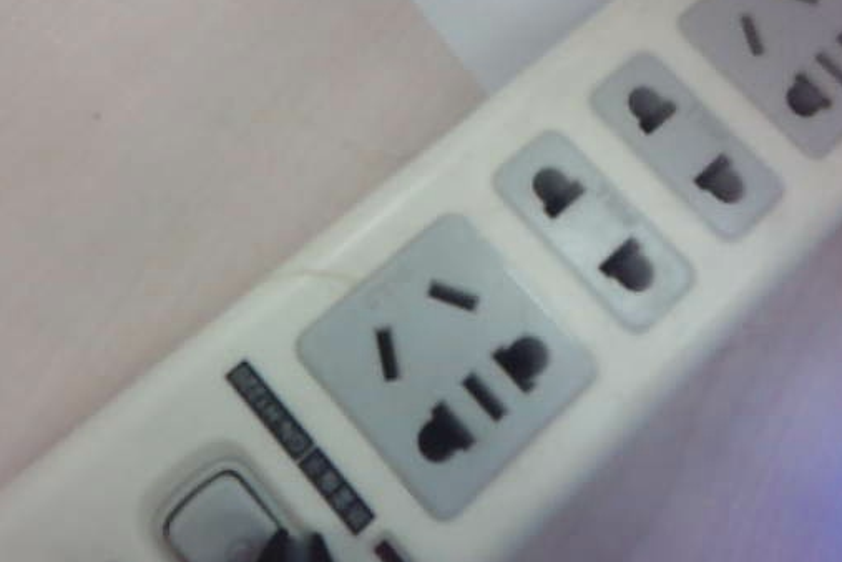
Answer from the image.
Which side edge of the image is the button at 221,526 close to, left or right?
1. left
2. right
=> 1
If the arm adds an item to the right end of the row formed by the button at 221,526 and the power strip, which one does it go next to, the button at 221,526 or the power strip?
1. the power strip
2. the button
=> 1
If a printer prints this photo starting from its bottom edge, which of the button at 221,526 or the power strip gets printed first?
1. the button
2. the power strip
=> 1
